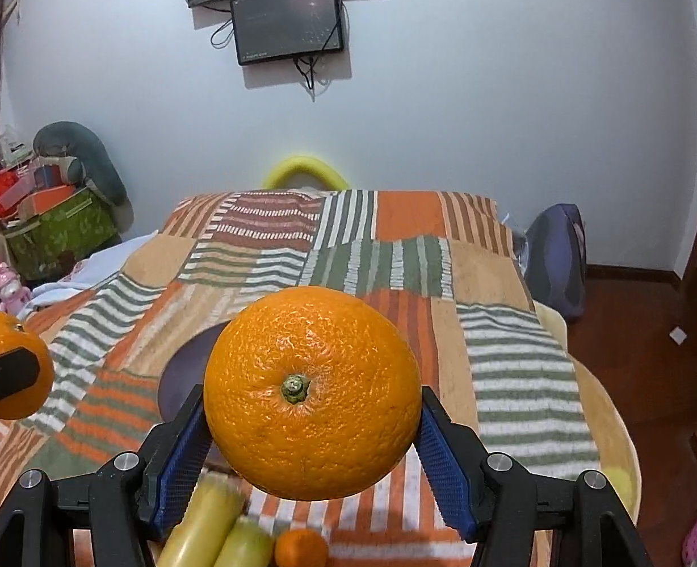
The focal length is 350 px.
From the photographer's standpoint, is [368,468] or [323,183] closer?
[368,468]

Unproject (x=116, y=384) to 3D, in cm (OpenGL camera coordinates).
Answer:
(-24.9, -10.8, -30.9)

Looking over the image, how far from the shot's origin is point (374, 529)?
0.210 m

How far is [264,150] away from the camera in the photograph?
1.320 meters

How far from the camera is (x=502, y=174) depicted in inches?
50.76

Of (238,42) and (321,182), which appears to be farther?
(321,182)

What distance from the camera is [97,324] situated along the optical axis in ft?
1.256

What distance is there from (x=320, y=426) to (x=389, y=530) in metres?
0.198

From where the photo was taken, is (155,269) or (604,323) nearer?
(155,269)

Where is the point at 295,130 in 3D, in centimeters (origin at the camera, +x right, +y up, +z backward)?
(-19.4, 59.7, -127.2)

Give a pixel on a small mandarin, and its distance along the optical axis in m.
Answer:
(301, 551), 0.176 m

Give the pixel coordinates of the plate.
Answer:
(184, 367)

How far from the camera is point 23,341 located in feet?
0.360

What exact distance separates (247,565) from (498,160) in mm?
1449

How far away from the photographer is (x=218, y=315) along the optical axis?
43.1 cm

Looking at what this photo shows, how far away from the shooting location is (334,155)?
4.329 ft

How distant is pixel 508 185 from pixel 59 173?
1.975 m

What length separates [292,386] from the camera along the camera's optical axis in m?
0.080

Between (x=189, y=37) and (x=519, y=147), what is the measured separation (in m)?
1.382
